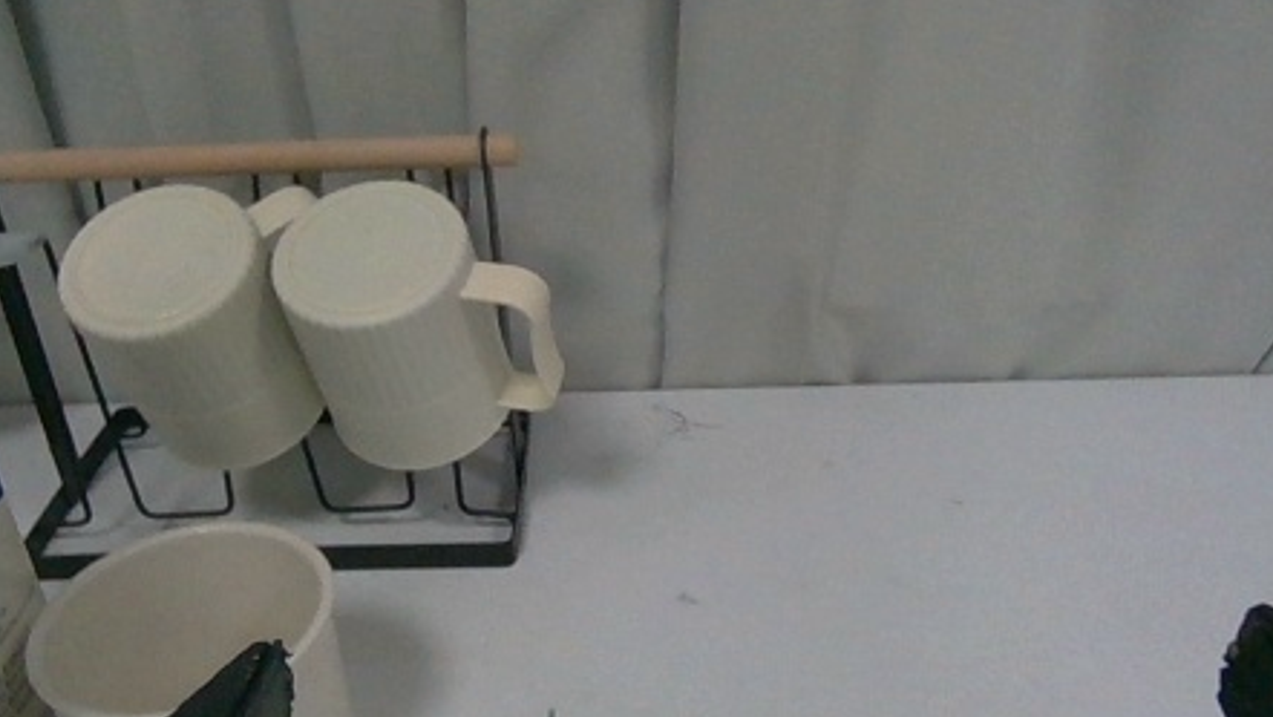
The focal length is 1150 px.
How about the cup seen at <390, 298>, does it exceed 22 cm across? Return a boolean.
false
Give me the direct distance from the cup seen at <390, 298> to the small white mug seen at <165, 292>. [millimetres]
That's roughly 83 mm.
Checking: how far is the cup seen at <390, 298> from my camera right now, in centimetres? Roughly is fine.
42 cm from the camera.
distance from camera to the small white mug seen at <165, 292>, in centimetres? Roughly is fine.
Around 42 cm.
